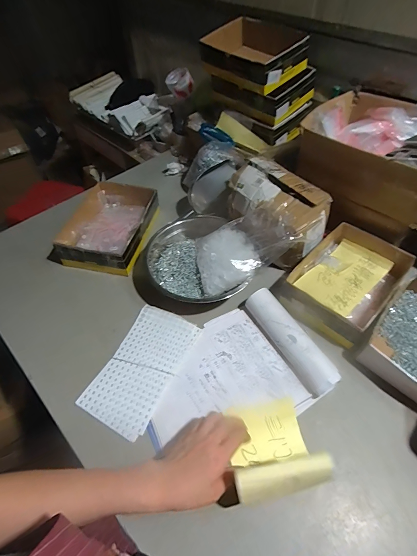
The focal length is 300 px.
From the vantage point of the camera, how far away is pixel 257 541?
0.425m

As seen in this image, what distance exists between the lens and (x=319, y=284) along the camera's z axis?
648mm

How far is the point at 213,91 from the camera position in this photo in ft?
2.936

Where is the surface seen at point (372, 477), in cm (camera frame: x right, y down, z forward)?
(25.3, 30.8, 46.2)

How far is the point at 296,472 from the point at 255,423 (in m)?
0.121

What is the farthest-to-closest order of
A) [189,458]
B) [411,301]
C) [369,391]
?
[411,301] > [369,391] > [189,458]

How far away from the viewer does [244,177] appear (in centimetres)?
65.4

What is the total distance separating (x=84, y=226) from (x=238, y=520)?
0.717 metres

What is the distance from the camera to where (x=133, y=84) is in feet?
4.075

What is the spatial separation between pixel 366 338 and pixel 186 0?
1073mm

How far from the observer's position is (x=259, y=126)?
0.810 metres

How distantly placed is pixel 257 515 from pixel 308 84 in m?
0.943

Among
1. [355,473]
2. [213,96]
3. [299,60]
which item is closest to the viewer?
[355,473]

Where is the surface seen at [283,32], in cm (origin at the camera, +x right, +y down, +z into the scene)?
(20.6, -67.6, 82.7)

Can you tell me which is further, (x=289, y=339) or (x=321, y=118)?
(x=321, y=118)

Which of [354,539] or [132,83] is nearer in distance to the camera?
[354,539]

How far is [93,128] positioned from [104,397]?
1223mm

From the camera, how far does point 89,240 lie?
77.1cm

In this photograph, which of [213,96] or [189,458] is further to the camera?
[213,96]

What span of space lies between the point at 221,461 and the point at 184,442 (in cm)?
5.8

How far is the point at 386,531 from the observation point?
0.418m

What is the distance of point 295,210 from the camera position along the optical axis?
616 mm

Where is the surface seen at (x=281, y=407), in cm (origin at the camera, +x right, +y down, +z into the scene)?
(12.3, 21.8, 50.7)
